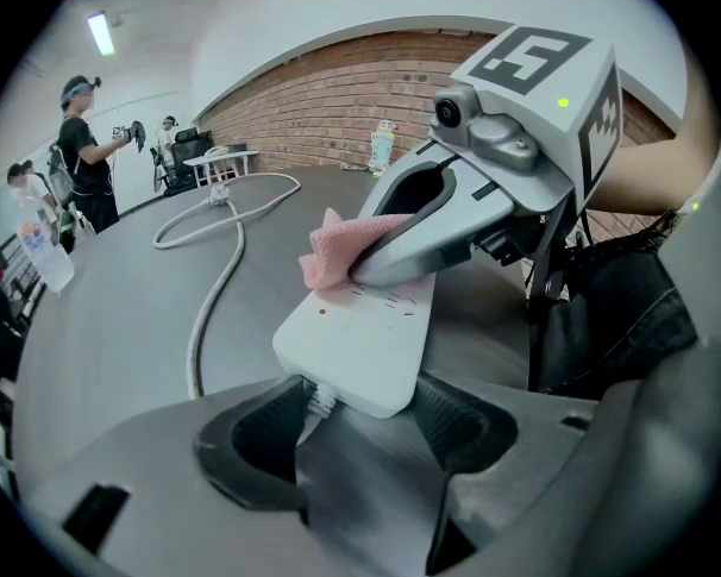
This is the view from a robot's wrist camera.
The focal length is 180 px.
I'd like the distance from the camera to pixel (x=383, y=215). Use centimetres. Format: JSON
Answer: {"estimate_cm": 12.1}
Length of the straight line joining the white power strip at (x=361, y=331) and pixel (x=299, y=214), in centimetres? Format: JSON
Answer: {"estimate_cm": 25.9}
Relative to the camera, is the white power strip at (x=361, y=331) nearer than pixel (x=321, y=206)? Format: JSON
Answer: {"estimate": true}
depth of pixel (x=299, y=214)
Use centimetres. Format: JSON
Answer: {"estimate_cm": 28.6}
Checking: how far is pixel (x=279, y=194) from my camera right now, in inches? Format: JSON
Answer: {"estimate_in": 14.1}
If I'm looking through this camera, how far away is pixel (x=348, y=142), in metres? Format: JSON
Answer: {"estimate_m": 0.832}
